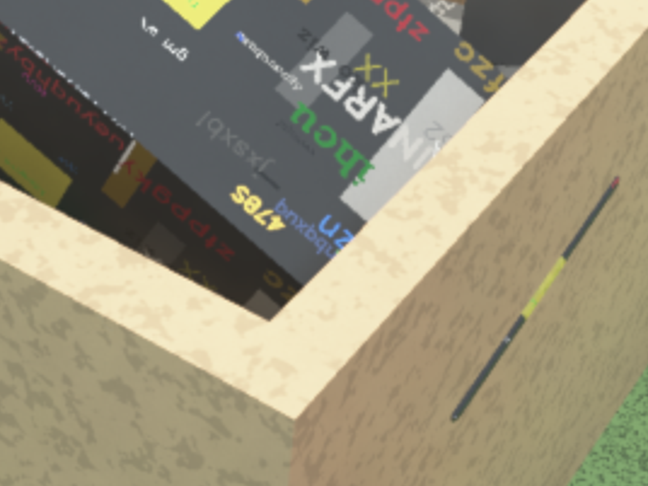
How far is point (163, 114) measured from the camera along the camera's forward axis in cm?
28.5

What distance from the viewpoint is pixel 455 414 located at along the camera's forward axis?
0.935ft

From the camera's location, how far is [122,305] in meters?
0.226

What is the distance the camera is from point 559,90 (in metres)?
0.273

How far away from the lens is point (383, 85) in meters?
0.306
